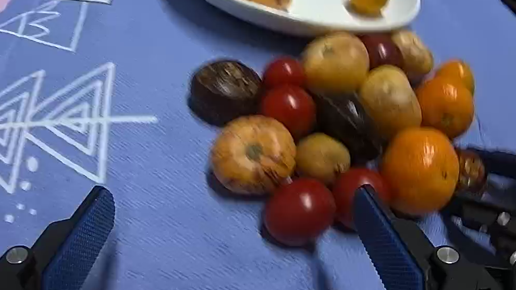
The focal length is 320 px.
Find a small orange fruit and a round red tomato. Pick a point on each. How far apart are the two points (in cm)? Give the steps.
Small orange fruit: at (419, 165), depth: about 13.7 cm
Round red tomato: at (300, 210), depth: about 13.0 cm
Gap across the image: about 6.5 cm
Depth gap = 13.7 - 13.0 = 0.7 cm
Total distance = sqrt(gap across the image^2 + depth gap^2) = sqrt(6.5^2 + 0.7^2) = 6.5 cm
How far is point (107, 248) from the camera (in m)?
0.13
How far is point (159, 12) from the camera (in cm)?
25.1
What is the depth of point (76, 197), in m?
0.14
